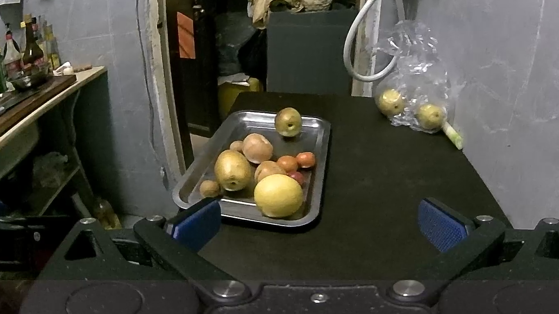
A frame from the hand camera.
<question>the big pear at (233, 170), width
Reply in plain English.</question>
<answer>Approximately 5.8 cm.</answer>
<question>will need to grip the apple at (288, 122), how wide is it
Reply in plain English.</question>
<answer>Somewhere near 5.2 cm.</answer>
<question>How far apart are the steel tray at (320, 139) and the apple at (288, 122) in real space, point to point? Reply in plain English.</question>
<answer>It's about 6.8 cm.</answer>
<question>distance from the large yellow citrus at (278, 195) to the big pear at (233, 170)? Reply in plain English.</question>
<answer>~8.0 cm</answer>
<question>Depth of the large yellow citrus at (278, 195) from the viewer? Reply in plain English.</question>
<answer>It's 37.0 cm away.</answer>
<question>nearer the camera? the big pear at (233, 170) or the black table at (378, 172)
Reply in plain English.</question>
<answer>That's the big pear.</answer>
